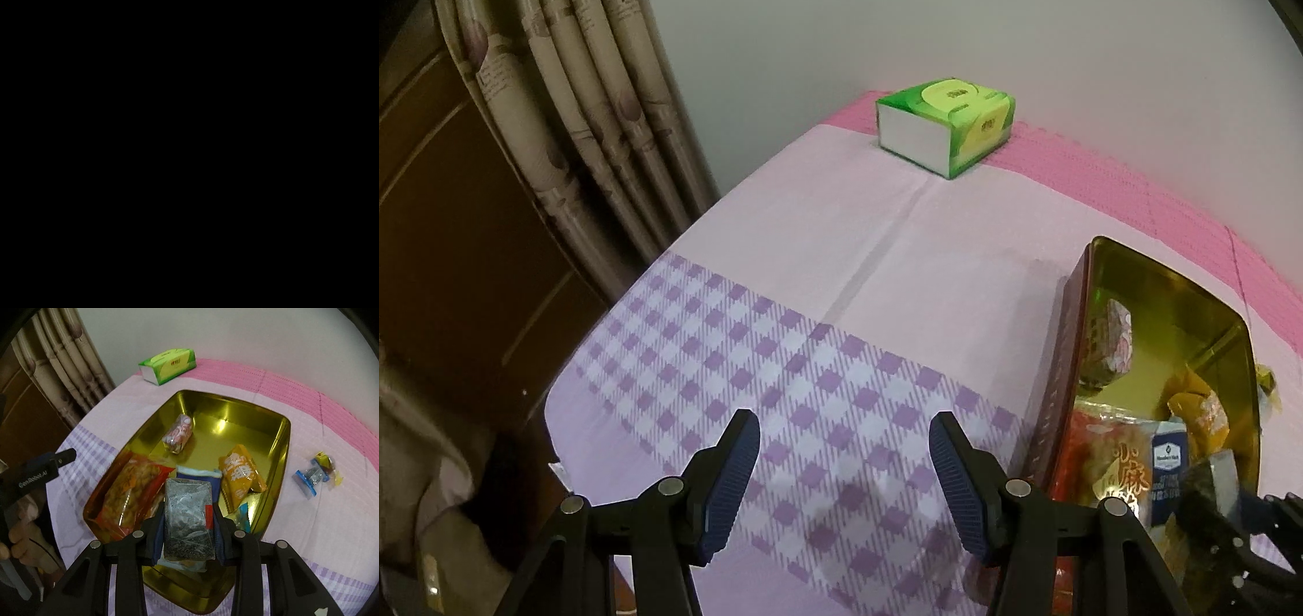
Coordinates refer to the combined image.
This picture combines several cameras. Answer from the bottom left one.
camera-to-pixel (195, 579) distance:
125 mm
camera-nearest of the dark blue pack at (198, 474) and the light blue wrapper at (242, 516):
the light blue wrapper
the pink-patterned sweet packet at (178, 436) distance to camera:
187 mm
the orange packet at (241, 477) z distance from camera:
140 mm
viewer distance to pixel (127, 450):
175 mm
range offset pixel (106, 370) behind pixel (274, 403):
474 mm
